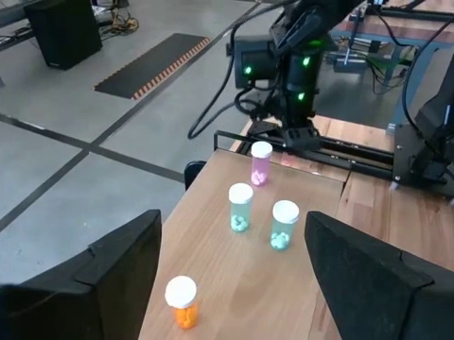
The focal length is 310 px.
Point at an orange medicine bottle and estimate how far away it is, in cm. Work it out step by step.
Location: (182, 288)
Edge pixels: (168, 303), (195, 302)
Size in the image = sqrt((195 - 168)^2 + (303 - 302)^2) = 27 px
True size: about 2.3 cm
Distance = focal length * true size / size in the image = 310 * 2.3 / 27 = 26.4 cm
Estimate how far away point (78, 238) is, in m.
1.514
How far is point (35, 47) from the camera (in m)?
3.219
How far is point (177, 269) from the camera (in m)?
0.342
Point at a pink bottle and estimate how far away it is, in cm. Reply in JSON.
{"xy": [261, 146], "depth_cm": 39.8}
